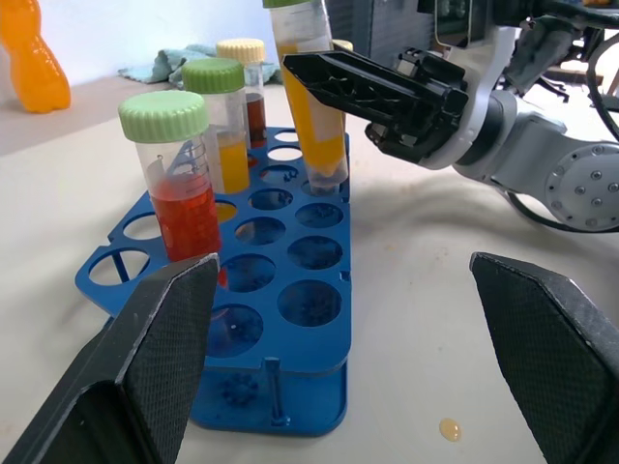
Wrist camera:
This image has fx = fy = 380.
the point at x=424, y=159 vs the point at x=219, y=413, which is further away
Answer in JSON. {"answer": "point at x=424, y=159"}
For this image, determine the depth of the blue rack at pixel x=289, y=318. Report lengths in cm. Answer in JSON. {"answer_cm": 16.5}
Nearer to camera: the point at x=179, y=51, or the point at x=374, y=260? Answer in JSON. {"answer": "point at x=374, y=260"}
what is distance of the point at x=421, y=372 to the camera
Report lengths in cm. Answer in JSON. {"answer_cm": 18.4}
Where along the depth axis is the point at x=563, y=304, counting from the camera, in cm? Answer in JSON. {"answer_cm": 6.8}
